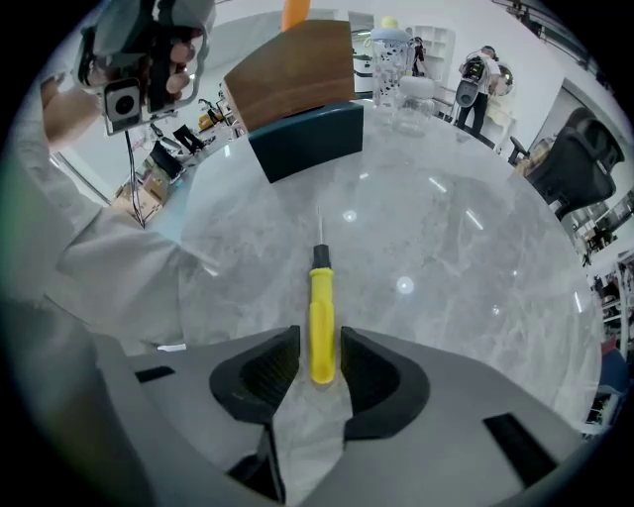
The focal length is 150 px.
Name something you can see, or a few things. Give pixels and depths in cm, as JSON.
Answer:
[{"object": "yellow-handled screwdriver", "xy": [321, 327], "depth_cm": 11.8}]

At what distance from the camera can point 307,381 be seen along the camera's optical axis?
0.321 feet

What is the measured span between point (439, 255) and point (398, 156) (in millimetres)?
167

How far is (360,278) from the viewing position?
0.13 metres

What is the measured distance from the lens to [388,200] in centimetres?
15.6

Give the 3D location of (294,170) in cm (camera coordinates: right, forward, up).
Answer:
(-3.4, 18.7, 11.3)

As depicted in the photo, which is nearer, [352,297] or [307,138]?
[352,297]

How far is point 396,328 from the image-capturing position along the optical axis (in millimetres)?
106

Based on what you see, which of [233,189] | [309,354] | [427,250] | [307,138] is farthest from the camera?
[233,189]

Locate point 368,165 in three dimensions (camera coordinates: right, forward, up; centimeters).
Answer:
(6.8, 18.7, 12.4)

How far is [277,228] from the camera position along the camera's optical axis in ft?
0.52

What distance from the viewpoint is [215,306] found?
0.13 meters

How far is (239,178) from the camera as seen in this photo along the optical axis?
0.21m

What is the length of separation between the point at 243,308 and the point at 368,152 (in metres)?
0.27

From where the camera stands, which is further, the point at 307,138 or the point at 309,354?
the point at 307,138

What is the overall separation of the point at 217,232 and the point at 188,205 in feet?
0.42

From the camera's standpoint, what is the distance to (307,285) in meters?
0.13

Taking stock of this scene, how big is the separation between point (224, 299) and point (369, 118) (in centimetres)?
44.8
